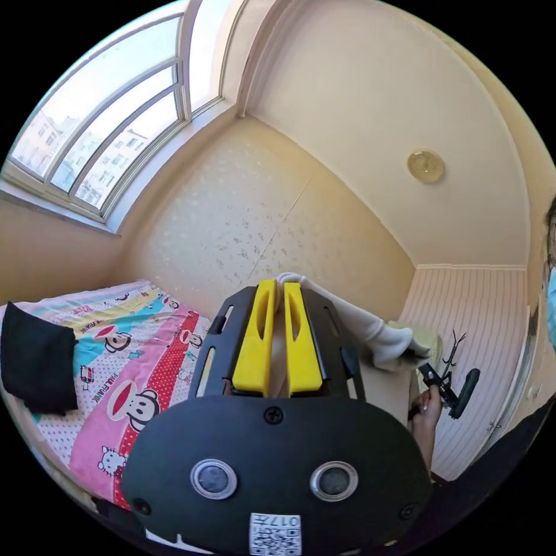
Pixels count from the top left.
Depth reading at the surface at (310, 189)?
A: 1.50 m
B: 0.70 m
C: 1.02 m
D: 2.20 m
D: 2.20 m
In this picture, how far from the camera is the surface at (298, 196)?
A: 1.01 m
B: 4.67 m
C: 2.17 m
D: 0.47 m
C: 2.17 m
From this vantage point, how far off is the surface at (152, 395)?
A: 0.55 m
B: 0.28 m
A: 0.55 m
